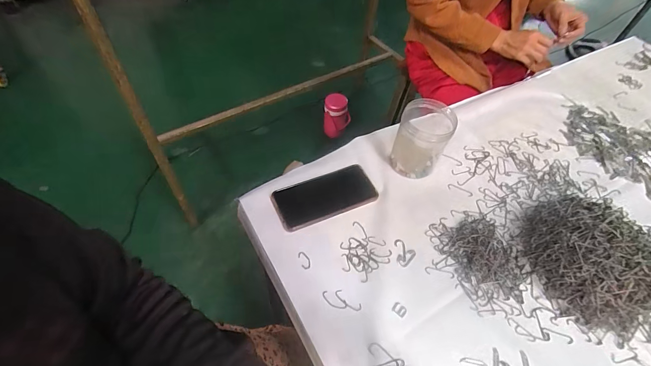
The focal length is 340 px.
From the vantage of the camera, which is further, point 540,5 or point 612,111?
point 540,5

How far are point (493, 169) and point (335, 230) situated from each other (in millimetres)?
336

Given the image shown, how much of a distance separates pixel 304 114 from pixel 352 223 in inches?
49.49

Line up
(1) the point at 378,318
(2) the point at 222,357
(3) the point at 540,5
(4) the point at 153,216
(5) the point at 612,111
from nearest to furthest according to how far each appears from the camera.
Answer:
1. (2) the point at 222,357
2. (1) the point at 378,318
3. (5) the point at 612,111
4. (3) the point at 540,5
5. (4) the point at 153,216

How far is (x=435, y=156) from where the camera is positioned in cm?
63.1

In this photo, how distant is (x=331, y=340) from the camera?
43.6 cm

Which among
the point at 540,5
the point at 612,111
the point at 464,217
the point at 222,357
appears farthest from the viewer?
the point at 540,5

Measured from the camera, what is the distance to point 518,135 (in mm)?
699

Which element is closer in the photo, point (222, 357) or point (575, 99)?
point (222, 357)

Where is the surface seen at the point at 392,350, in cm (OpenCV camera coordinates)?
(8.6, 21.5, 43.2)

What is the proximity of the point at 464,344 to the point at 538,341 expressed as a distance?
10.4cm

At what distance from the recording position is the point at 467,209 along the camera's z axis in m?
0.58

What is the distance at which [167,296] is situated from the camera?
0.33 meters

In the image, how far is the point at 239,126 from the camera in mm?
1678

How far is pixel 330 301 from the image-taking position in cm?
46.8

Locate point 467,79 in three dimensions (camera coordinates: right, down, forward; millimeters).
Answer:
(417, -304, 982)

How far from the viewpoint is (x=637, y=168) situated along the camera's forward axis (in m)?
0.65

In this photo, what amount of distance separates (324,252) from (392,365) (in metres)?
0.18

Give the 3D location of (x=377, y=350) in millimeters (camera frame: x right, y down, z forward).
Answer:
(67, 214, 429)

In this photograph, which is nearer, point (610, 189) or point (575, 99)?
point (610, 189)

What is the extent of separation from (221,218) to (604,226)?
1219 millimetres

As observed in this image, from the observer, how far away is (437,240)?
1.762 ft

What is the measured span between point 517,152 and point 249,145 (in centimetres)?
131.4
